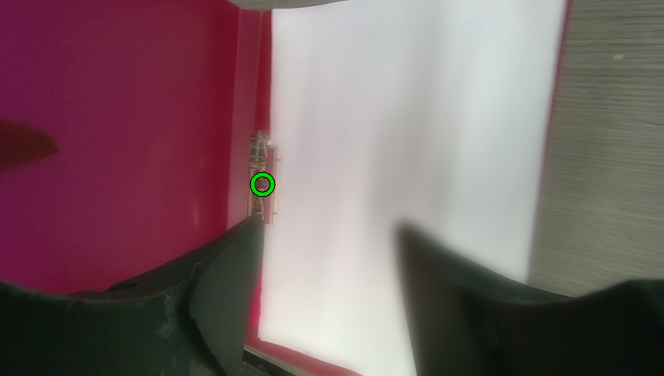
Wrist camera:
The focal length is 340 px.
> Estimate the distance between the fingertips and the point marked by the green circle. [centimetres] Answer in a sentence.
I estimate 17.5 cm.
